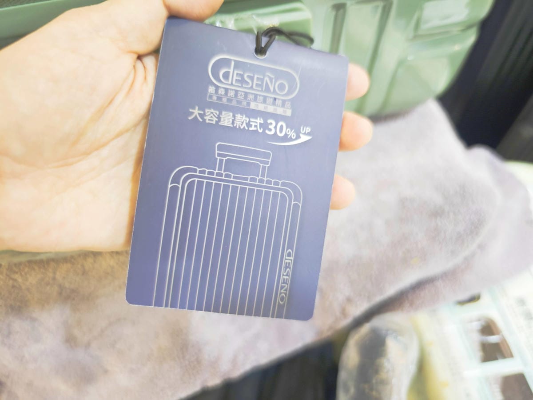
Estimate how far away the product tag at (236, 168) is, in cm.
13.3
